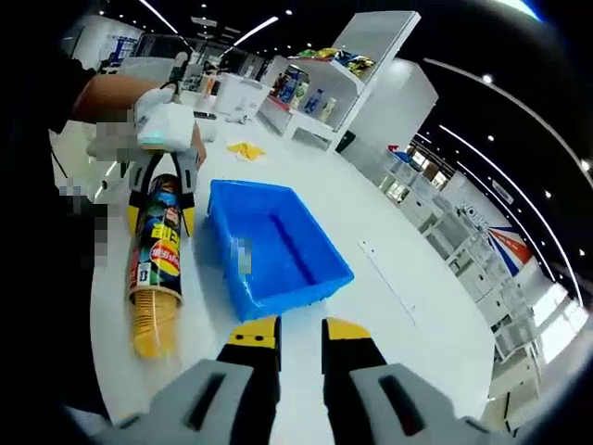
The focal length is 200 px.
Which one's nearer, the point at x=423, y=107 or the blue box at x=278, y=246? blue box at x=278, y=246
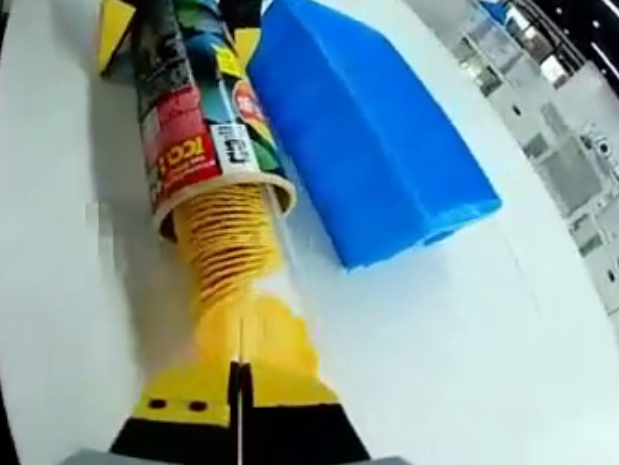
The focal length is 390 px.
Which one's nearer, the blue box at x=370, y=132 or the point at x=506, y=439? blue box at x=370, y=132
